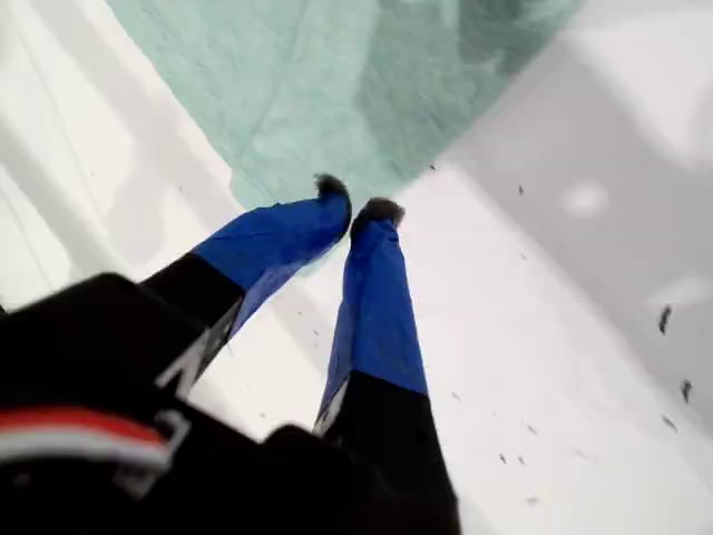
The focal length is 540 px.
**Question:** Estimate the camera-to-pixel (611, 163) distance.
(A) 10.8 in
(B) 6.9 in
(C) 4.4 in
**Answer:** B

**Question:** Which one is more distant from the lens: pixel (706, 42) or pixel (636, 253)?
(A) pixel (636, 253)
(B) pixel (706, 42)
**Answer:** A

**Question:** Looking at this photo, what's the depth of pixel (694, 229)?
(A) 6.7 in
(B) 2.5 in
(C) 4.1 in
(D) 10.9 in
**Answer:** A

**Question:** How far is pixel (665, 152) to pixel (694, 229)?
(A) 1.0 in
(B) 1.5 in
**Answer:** A

